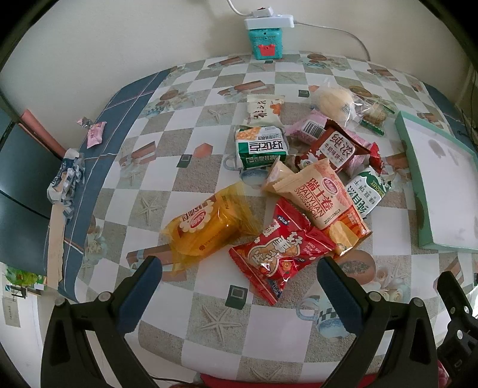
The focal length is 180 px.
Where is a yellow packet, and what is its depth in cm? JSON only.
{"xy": [223, 218], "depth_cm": 17.1}
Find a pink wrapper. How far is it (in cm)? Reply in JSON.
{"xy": [307, 129], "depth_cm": 20.6}
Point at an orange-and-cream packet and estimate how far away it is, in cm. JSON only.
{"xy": [316, 189], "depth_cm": 15.7}
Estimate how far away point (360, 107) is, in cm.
21.2
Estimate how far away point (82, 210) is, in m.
0.28
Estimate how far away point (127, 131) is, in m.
0.34
